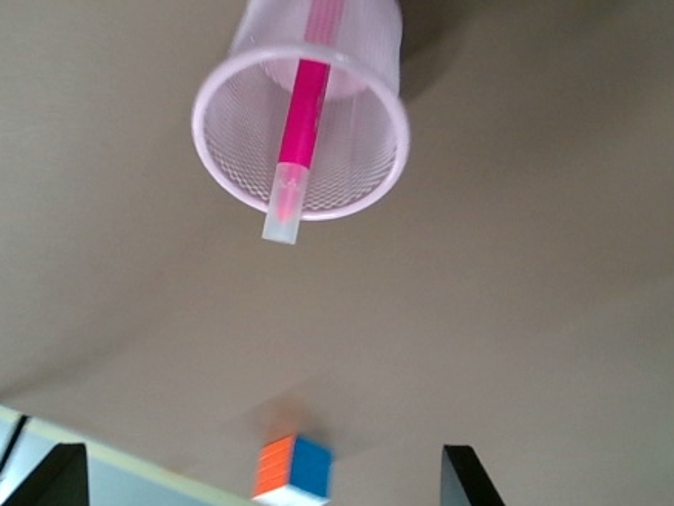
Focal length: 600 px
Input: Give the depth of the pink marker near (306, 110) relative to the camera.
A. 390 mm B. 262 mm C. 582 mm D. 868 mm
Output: B
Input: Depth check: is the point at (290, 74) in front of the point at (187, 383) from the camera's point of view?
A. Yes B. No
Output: A
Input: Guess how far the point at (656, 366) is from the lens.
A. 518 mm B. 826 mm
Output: A
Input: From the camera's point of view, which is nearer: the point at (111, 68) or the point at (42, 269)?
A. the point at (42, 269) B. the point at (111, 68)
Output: B
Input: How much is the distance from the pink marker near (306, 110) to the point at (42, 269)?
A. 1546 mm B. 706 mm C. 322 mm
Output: C
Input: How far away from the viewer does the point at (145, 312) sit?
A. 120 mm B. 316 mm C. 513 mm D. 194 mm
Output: C
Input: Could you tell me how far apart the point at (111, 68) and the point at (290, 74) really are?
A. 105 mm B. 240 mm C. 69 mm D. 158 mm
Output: A
